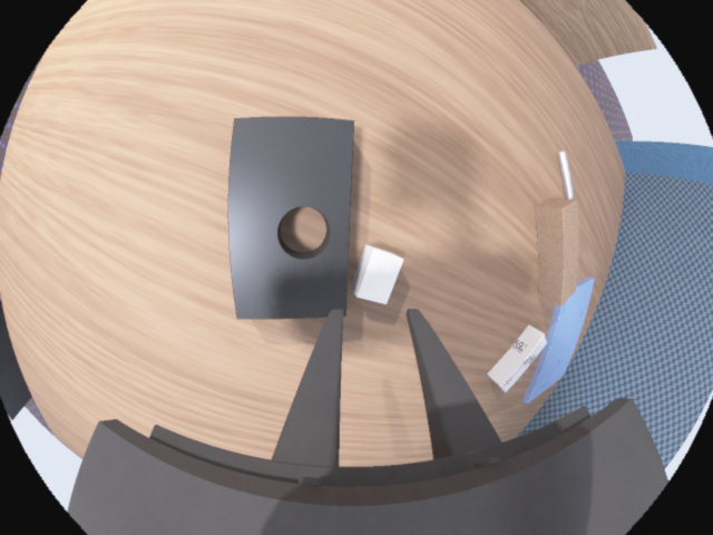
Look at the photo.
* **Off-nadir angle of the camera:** 20°
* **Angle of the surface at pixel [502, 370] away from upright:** 0°
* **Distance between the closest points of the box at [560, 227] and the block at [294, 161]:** 18.6 centimetres
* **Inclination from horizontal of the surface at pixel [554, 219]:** 90°
